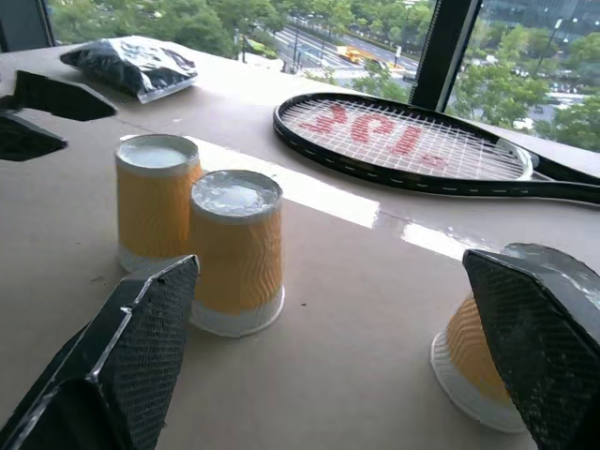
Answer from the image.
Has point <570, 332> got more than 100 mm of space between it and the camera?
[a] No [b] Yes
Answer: a
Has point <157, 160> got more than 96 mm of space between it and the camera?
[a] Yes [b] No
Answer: a
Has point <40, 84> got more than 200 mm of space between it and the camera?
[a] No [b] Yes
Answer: b
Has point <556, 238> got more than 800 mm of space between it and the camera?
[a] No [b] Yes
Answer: a
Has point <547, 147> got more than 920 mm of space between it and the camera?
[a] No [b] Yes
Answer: a
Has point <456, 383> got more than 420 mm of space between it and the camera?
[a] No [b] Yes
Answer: a
